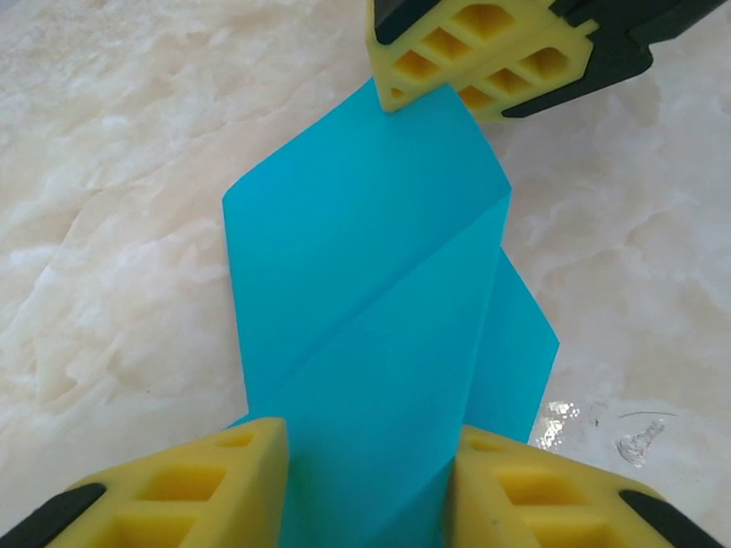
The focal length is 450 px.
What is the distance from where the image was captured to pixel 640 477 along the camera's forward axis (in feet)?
0.37

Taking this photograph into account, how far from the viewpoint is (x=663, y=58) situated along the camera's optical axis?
0.18 metres

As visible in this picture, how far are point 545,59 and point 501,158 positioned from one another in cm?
7.8

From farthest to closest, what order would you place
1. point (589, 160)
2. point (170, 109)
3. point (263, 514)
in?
1. point (170, 109)
2. point (589, 160)
3. point (263, 514)

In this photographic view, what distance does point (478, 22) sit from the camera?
88 mm

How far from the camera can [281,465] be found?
8.7cm

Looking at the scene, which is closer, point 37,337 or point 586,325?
point 586,325

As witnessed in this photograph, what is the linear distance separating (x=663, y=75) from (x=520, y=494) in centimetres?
18.6

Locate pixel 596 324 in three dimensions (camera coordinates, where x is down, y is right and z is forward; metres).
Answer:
(0.014, 0.072, 0.135)

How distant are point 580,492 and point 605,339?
82 mm

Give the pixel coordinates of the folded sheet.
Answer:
(366, 285)

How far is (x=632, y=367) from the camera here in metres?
0.13

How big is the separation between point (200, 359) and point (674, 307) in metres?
0.15

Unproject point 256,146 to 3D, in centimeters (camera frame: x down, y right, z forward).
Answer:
(-6.0, -4.6, 20.5)

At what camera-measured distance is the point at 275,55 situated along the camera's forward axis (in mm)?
238

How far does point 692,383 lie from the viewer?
122 millimetres

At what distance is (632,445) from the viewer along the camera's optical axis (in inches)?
4.62

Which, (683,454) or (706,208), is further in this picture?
(706,208)
